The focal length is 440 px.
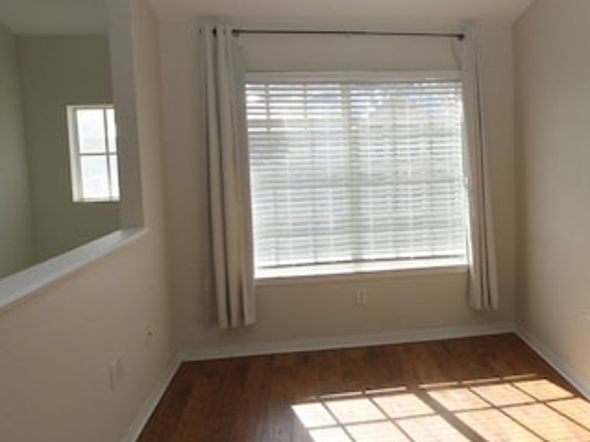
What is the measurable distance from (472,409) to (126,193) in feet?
7.52

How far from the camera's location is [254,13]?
2.98m

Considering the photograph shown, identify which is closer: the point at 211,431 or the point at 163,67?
the point at 211,431

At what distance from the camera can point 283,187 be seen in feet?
10.6

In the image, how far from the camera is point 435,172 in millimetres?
3118

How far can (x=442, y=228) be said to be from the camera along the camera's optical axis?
319cm

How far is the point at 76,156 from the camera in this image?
443 cm

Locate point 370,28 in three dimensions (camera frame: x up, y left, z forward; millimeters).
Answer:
(1380, -575, 2994)

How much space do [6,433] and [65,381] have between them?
1.16 feet

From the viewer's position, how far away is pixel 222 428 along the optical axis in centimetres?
251

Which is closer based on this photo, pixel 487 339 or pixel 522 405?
pixel 522 405

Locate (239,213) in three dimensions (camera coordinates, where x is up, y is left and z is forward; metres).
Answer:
(0.06, 0.32, 3.18)

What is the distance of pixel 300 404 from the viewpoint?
8.63ft

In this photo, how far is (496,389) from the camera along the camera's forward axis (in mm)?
2462

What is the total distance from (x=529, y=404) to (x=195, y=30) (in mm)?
3160

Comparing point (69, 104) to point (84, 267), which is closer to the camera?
point (84, 267)

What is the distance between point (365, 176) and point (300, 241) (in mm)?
678

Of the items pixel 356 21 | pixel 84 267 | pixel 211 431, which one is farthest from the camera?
pixel 356 21

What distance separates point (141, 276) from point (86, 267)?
704 millimetres

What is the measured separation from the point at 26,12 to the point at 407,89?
285cm

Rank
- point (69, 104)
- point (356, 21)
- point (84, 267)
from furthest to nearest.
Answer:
1. point (69, 104)
2. point (356, 21)
3. point (84, 267)

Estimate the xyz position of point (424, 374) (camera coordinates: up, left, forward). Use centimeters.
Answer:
(-99, -87, 275)

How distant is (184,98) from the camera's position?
3191 mm
